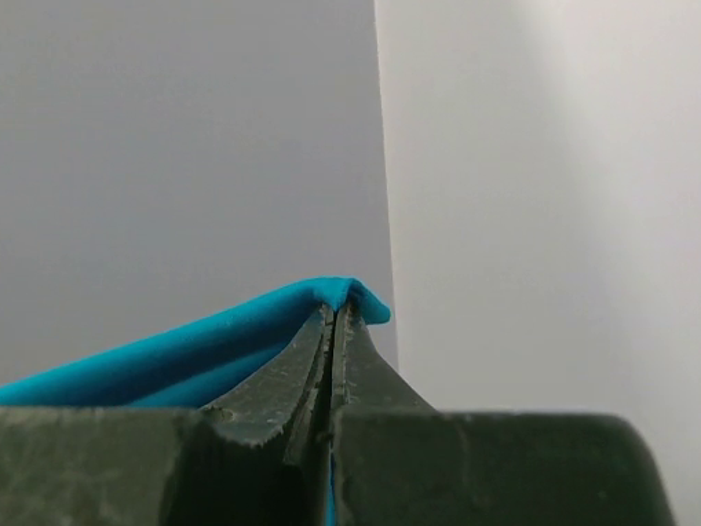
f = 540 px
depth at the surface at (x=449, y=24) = 26.6in
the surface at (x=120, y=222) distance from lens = 30.0in
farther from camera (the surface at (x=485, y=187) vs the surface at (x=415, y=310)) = The surface at (x=415, y=310)
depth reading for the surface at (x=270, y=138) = 30.7in
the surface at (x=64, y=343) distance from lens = 31.3in
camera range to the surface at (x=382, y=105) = 32.4in
